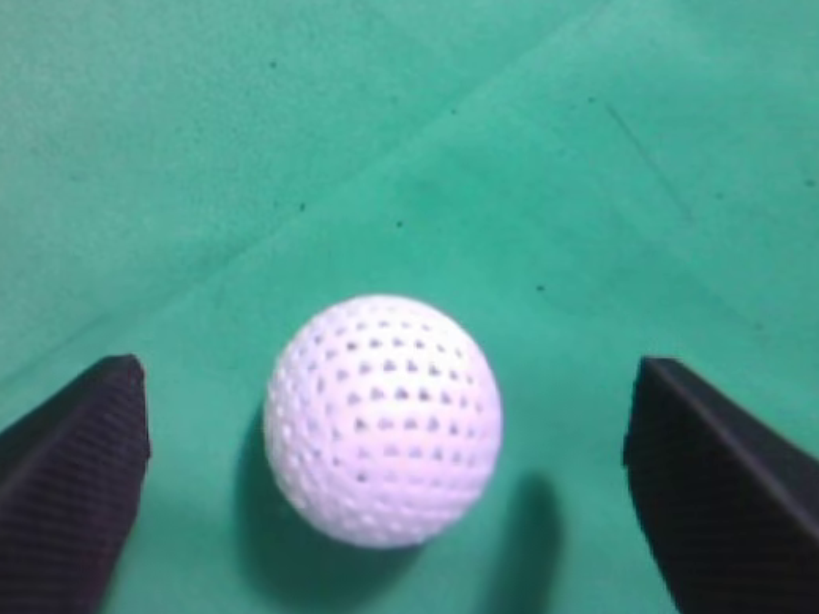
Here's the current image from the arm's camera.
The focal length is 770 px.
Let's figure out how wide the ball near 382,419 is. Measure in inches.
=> 1.5 in
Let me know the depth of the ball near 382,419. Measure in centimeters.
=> 11.4 cm
